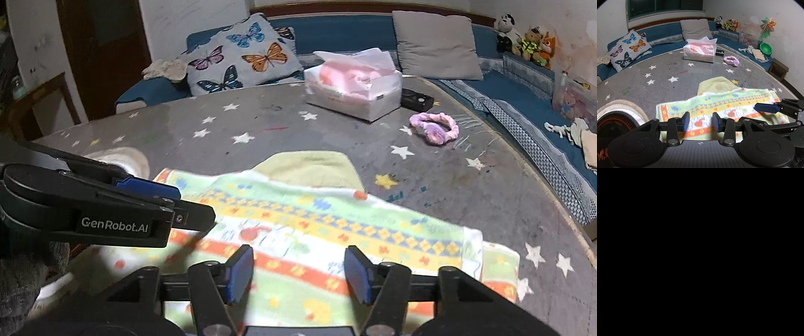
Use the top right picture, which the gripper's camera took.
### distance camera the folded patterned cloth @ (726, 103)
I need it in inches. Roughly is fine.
The folded patterned cloth @ (726, 103) lies at roughly 8 inches from the camera.

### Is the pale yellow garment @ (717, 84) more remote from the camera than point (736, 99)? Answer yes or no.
yes

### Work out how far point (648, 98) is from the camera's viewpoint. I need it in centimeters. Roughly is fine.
The z-distance from the camera to point (648, 98) is 22 centimeters.

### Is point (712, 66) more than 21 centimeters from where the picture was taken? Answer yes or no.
yes

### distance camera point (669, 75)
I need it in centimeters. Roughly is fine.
The z-distance from the camera to point (669, 75) is 29 centimeters.

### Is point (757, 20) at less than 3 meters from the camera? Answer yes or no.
yes

